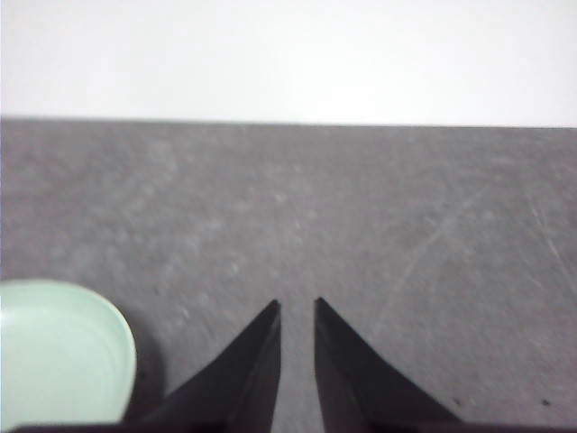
The planar move that aligns the end effector with the plate seen at (x=59, y=352) is 16.3 cm left and 11.6 cm down.
The gripper's remaining advance to be level with the plate seen at (x=59, y=352) is 12.3 cm.
